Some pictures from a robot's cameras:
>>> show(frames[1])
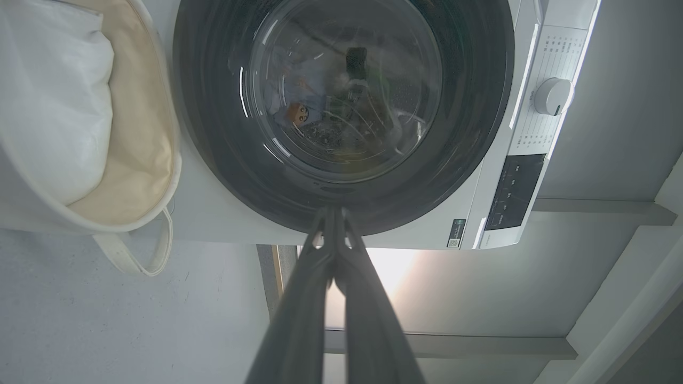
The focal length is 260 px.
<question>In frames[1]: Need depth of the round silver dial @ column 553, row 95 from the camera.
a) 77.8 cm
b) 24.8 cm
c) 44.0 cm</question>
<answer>c)</answer>
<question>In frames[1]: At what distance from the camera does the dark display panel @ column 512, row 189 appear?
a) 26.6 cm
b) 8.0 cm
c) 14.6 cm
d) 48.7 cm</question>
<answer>d)</answer>
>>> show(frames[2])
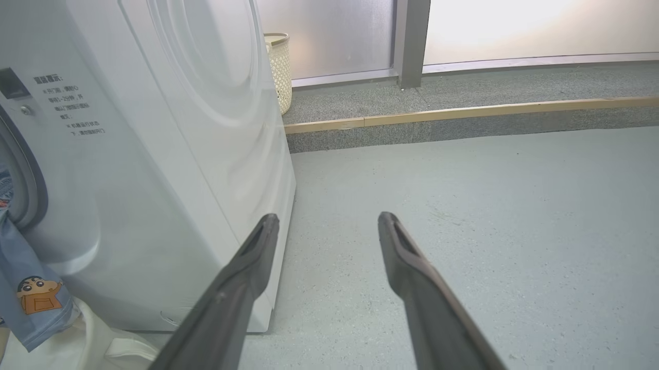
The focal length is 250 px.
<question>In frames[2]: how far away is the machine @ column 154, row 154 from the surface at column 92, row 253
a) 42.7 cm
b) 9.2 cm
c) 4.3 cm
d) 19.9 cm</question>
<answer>d)</answer>
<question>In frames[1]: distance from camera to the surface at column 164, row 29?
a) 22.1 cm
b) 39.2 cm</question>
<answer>b)</answer>
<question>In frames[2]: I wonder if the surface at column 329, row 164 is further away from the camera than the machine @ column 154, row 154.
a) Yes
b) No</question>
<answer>a)</answer>
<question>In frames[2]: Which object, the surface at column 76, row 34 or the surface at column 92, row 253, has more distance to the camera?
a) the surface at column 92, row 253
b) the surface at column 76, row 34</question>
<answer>a)</answer>
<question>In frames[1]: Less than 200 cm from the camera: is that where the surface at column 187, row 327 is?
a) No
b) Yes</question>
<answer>b)</answer>
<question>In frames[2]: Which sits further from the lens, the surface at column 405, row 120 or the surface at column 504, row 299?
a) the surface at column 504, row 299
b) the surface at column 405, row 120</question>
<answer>b)</answer>
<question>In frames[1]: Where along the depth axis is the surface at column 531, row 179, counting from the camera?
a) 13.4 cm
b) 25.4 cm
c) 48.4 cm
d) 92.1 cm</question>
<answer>c)</answer>
